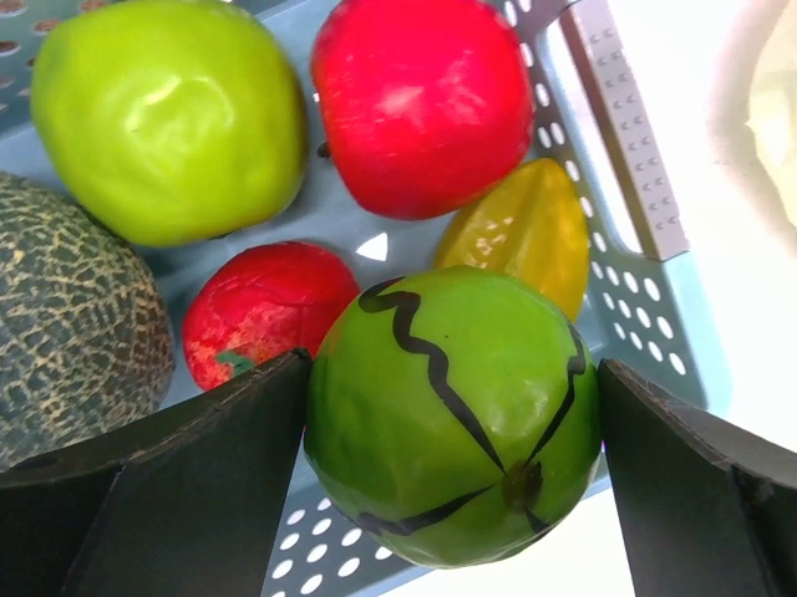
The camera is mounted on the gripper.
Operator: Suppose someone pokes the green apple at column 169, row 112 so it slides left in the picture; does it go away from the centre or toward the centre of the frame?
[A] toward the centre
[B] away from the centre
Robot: [B] away from the centre
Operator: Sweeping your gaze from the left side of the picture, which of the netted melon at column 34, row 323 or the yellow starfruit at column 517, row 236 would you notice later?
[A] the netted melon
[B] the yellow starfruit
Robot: [B] the yellow starfruit
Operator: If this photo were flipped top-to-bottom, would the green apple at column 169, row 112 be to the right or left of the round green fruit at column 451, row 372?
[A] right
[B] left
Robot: [B] left
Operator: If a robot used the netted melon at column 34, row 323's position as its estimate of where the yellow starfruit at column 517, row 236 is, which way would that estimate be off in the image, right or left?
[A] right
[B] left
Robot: [B] left
